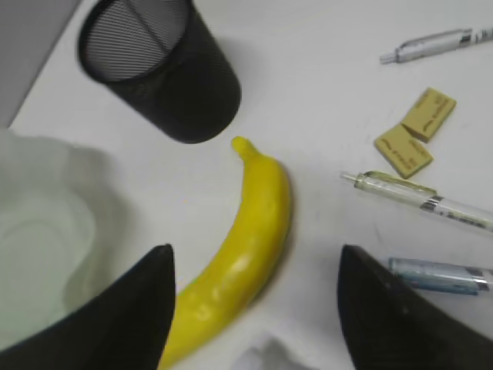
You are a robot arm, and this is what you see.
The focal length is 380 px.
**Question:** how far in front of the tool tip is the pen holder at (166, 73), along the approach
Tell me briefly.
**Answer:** Approx. 5.5 inches.

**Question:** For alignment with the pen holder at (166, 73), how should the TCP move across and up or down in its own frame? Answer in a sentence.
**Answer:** Go 2.1 inches to the left and 1.9 inches up.

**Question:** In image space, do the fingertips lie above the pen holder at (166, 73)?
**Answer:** No.

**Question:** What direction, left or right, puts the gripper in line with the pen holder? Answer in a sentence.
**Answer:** I'd say left.

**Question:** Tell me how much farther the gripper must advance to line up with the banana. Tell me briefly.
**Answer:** Something like 4.5 inches.

